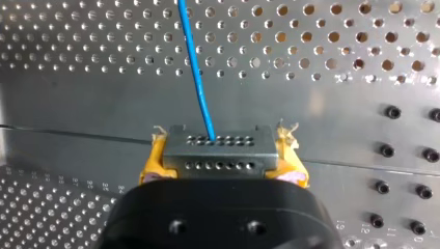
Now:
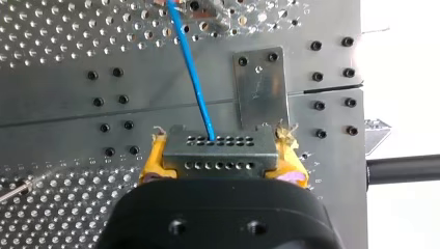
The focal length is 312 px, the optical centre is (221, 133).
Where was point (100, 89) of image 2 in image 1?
[394, 132]
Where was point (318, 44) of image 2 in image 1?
out of view
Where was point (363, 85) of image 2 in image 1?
out of view
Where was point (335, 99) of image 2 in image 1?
out of view
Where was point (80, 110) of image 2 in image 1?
[349, 153]
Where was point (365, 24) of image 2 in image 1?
out of view
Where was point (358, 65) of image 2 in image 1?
out of view
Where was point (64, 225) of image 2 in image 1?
out of view
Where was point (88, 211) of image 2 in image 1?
out of view
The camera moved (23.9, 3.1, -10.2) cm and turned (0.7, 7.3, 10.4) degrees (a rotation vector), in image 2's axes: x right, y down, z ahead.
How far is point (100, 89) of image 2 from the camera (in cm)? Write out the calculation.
Match in image 1: (394, 132)
Lens distortion: small
Without the rotation = (394, 132) rotated by (-0.7, -7.3, -10.4) degrees = (343, 110)
Disparity in x = 343 - 100 = 243 px
Pixels from centre = 343 - 221 = 122 px
Depth = (focal length * move right - pixels from centre * move ahead) / disparity = (312 * 23.9 - 122 * (-10.2)) / 243 = (7456.8 - (-1244.4)) / 243 = 8701.2 / 243 = 35.8 cm
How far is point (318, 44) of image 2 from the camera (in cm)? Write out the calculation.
Match in image 1: out of view, so can't triangulate
Depth: about 32.5 cm
